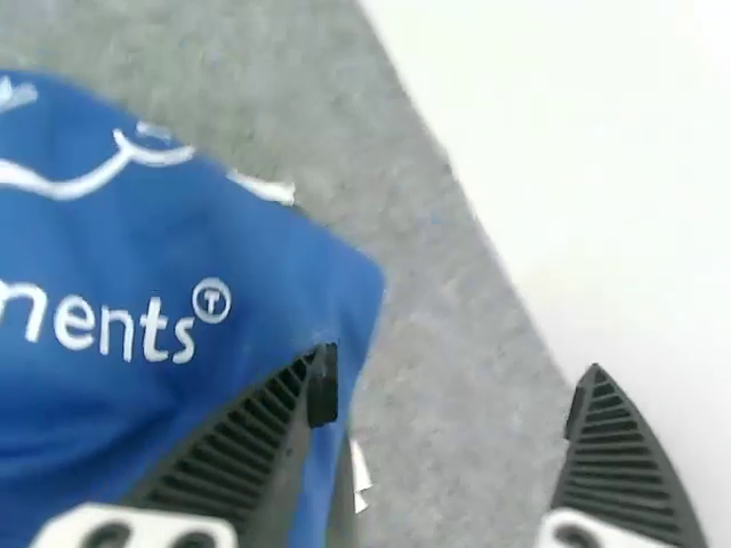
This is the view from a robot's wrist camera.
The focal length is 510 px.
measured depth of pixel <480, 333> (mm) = 336
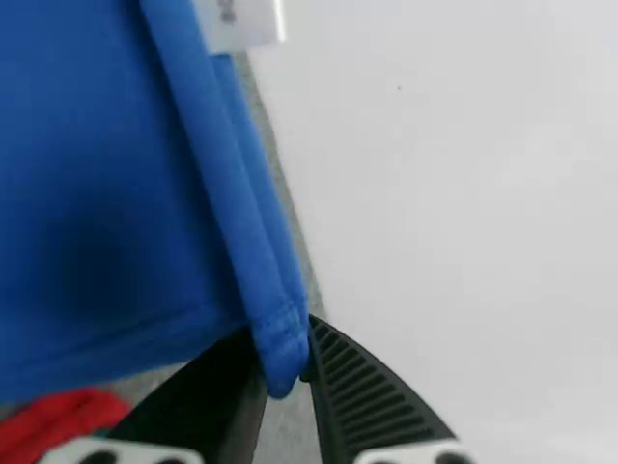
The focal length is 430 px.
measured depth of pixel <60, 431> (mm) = 231
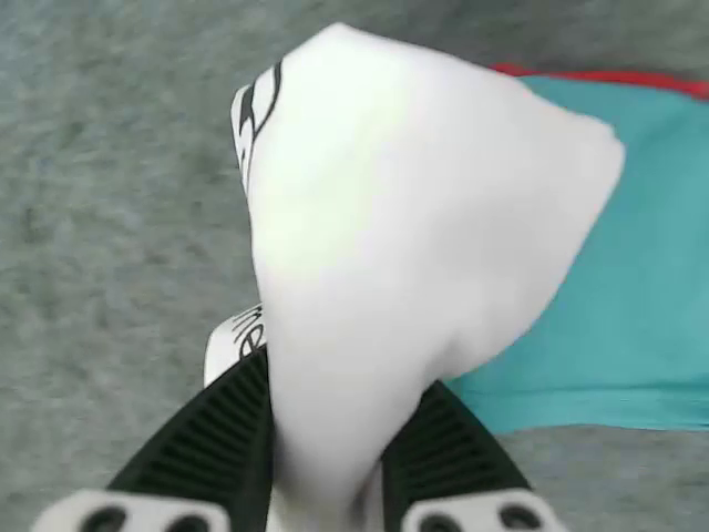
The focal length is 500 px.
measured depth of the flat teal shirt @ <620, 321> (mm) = 256
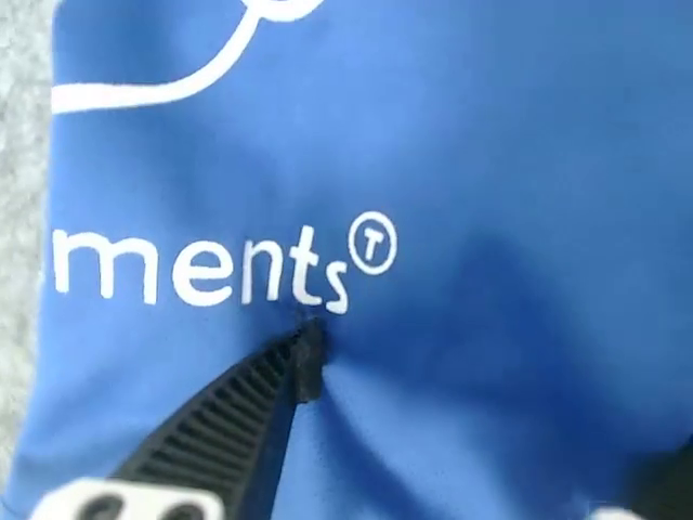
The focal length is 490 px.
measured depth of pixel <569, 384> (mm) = 117
